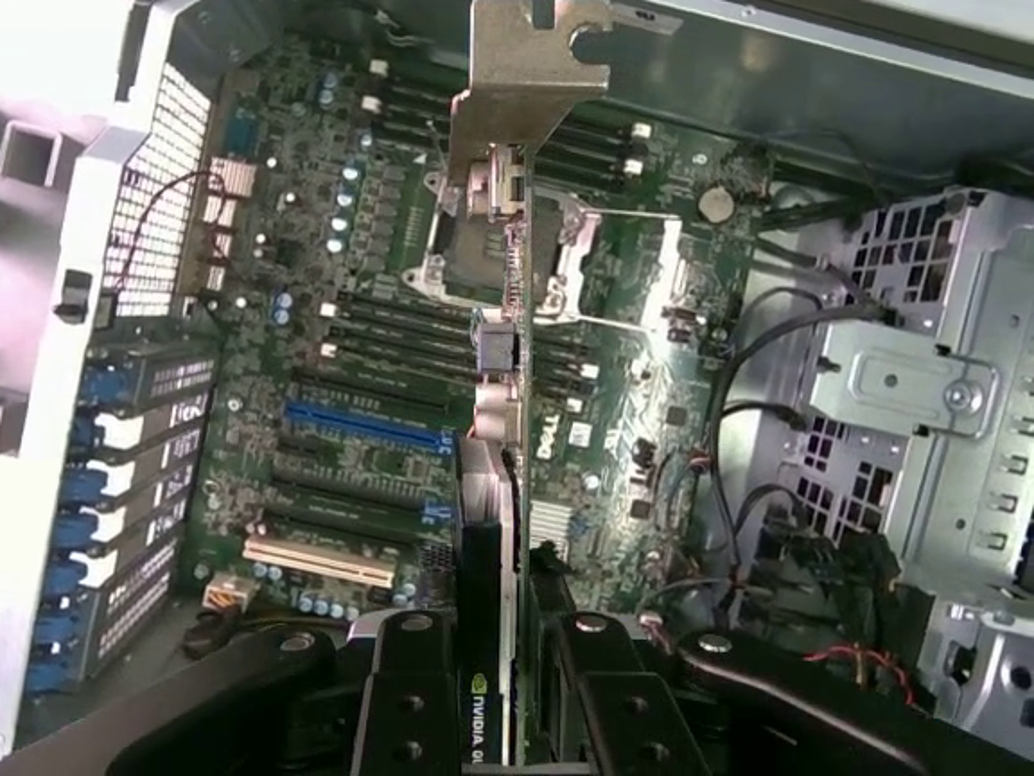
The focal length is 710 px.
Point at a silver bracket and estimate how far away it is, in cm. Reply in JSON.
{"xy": [884, 381], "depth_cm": 33.1}
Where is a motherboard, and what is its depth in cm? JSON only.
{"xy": [349, 304], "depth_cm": 39.8}
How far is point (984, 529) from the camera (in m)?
0.336
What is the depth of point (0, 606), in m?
0.256
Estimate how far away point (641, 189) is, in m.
0.402
